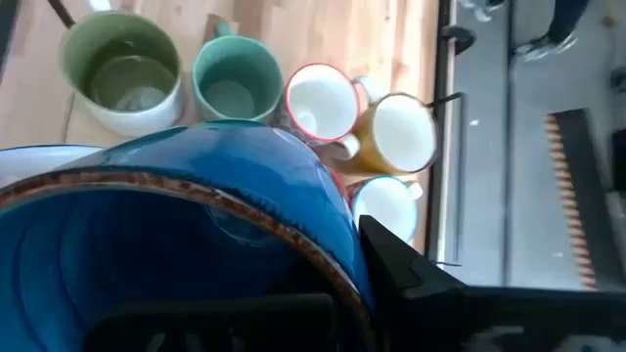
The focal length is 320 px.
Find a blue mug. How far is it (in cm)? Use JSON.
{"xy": [179, 218], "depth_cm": 14.1}
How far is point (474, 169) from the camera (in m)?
1.846
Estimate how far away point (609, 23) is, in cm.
264.6
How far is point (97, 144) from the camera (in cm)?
34.0
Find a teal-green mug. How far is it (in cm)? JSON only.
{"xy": [236, 71], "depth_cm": 35.2}
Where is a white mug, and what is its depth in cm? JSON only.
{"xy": [383, 197], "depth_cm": 35.4}
